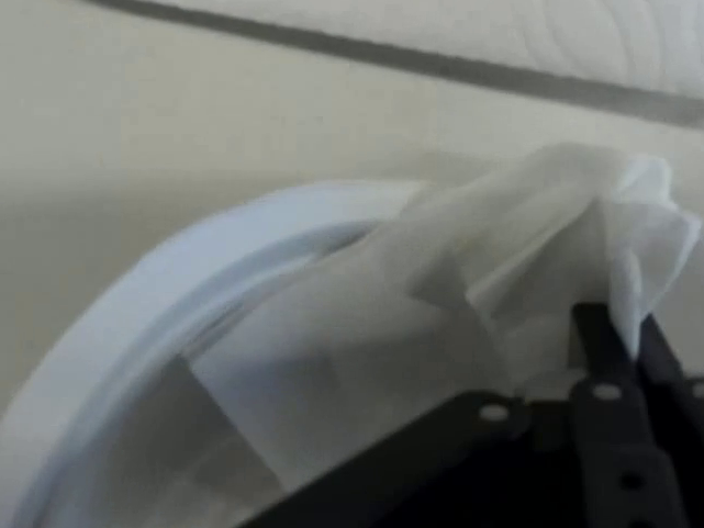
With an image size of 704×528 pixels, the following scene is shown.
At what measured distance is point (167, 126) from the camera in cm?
16.4

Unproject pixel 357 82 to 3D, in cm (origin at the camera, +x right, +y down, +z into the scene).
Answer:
(0.1, -3.6, 15.9)

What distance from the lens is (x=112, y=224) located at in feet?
0.575

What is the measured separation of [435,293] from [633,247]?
0.043m

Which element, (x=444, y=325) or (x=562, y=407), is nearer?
(x=562, y=407)

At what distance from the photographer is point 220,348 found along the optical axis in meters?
0.185

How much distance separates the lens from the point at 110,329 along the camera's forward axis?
182mm

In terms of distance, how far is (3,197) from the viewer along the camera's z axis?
17.2 centimetres

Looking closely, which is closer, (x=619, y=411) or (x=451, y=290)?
(x=619, y=411)

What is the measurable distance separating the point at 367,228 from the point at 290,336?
29mm

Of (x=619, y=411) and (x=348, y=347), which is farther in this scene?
(x=348, y=347)

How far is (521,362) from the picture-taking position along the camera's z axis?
0.172 metres

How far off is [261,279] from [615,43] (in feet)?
0.296

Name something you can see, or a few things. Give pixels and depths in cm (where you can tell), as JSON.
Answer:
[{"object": "wide white bowl", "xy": [43, 419]}, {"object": "crumpled white paper towel", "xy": [521, 238], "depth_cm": 17.0}]

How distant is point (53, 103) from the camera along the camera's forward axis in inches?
6.36

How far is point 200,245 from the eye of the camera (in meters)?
0.178

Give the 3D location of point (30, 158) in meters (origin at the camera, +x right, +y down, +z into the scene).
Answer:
(-0.062, -0.021, 0.168)

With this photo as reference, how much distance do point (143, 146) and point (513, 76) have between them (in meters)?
0.075
